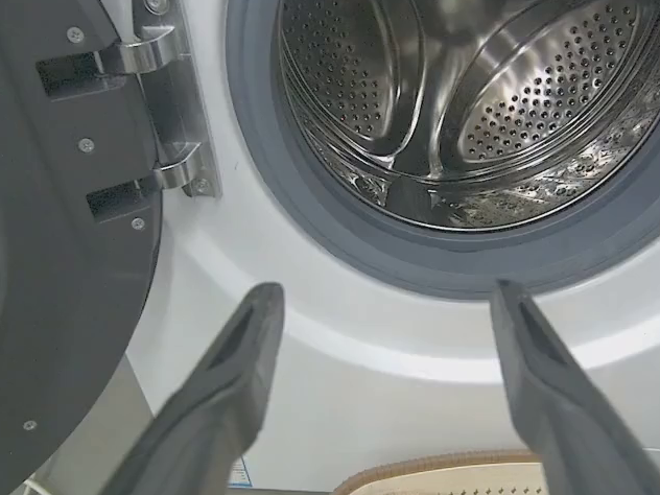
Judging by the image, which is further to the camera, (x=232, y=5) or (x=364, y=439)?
(x=364, y=439)

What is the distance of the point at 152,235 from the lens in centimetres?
34.9

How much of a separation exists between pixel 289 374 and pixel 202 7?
0.301 meters

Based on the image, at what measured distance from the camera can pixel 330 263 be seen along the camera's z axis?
418 millimetres

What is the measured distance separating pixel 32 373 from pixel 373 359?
0.249m

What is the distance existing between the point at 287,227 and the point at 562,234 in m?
0.226

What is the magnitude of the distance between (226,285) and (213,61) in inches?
6.76

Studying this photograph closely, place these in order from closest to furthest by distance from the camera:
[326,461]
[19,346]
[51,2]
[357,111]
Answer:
[51,2] < [19,346] < [357,111] < [326,461]

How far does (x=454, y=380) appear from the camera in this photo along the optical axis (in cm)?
44.1

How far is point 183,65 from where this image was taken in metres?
0.339

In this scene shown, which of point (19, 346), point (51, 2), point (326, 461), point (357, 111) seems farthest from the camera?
point (326, 461)

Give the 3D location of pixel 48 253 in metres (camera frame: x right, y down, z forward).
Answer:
(-0.162, 0.004, 0.316)

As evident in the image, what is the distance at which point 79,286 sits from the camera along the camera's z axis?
33.5cm

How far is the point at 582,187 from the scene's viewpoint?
1.358 ft

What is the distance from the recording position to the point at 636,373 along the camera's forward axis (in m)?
0.401

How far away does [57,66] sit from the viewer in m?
0.288

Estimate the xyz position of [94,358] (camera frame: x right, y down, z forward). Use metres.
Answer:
(-0.158, 0.076, 0.363)

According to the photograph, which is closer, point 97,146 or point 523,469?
point 97,146

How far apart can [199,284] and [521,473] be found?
34.7 centimetres

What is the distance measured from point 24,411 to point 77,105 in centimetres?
20.1

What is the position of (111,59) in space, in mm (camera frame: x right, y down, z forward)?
(-123, -106, 307)

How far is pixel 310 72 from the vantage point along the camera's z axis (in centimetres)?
41.8
